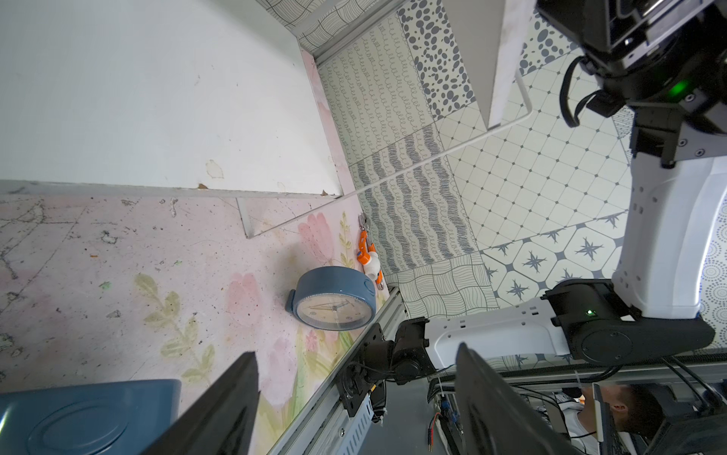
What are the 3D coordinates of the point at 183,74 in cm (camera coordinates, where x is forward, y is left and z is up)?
(15.9, 10.9, 8.6)

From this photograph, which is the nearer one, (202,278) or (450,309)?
(202,278)

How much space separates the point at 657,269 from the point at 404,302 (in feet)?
1.926

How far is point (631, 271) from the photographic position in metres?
0.306

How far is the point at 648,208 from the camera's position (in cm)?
27.6

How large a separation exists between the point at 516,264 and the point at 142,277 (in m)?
0.748

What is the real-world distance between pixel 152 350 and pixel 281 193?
0.614 ft

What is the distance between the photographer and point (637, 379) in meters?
0.549

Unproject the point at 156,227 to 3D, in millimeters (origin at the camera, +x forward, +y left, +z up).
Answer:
(269, 212, -6)

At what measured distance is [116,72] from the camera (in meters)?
0.126

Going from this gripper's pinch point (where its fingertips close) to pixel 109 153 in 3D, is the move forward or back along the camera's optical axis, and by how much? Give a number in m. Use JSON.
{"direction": "forward", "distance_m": 0.018}

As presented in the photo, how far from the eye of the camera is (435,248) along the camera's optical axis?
2.454ft

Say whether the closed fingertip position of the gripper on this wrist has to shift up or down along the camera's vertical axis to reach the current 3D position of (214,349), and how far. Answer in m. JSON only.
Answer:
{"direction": "down", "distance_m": 0.083}

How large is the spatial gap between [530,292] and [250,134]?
2.413 ft

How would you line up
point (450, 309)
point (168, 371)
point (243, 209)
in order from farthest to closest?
point (450, 309), point (243, 209), point (168, 371)

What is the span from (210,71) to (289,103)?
0.087m

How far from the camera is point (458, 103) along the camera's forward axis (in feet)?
2.237

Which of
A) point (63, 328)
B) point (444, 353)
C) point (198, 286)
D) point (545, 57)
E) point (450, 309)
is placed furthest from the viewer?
point (450, 309)

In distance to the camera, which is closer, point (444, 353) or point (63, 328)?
point (63, 328)

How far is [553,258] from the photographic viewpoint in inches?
24.66

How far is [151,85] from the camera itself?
140 millimetres

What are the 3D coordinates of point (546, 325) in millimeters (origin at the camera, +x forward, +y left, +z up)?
(347, -257, -132)

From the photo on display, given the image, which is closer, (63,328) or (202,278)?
(63,328)

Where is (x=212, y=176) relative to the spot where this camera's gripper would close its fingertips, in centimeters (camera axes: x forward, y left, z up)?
(6.0, 8.9, 7.6)

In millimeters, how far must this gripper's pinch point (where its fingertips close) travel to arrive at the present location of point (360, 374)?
427

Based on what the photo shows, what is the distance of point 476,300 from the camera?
71.6 centimetres

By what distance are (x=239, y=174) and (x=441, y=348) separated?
0.385 meters
